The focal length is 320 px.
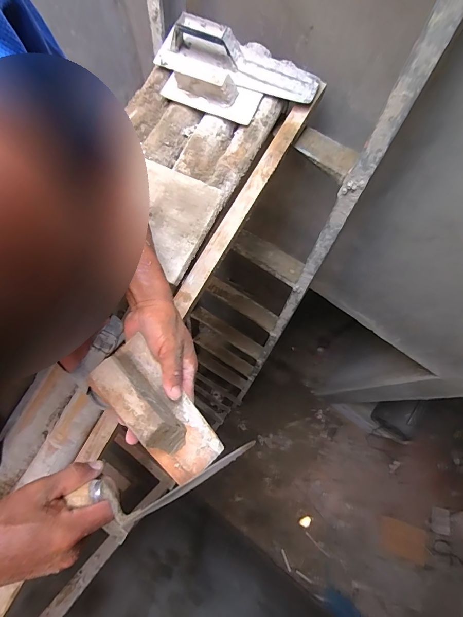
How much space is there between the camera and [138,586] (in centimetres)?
124.4

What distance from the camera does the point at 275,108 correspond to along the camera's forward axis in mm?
590

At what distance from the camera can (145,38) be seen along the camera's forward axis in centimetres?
88.1

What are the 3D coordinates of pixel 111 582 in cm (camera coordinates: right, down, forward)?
(-43.1, 98.6, 115.3)

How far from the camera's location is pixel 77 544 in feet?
0.933

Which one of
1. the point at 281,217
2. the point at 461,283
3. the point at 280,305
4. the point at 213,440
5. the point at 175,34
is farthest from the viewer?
the point at 280,305

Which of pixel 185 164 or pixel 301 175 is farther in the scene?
pixel 301 175

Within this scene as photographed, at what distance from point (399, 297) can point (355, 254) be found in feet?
0.685

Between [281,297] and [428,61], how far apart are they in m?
1.449

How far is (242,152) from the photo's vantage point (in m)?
0.573

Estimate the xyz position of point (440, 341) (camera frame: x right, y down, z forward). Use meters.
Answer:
(0.726, 0.115, 1.114)

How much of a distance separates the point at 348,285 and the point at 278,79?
0.769 metres

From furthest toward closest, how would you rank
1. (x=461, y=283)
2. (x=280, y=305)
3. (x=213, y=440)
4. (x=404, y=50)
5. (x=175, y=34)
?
(x=280, y=305) > (x=461, y=283) > (x=175, y=34) > (x=404, y=50) > (x=213, y=440)

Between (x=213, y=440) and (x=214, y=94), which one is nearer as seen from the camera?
(x=213, y=440)

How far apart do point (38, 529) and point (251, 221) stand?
1068mm

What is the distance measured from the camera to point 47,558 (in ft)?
0.888

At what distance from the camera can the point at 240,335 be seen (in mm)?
1769

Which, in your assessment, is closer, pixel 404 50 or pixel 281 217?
pixel 404 50

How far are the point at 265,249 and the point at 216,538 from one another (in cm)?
206.7

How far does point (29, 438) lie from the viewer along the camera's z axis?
51.3 cm

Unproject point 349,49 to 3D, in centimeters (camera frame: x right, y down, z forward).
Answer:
(21.0, -46.0, 56.9)

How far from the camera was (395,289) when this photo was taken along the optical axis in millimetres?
1040

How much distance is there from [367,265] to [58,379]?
3.025 feet
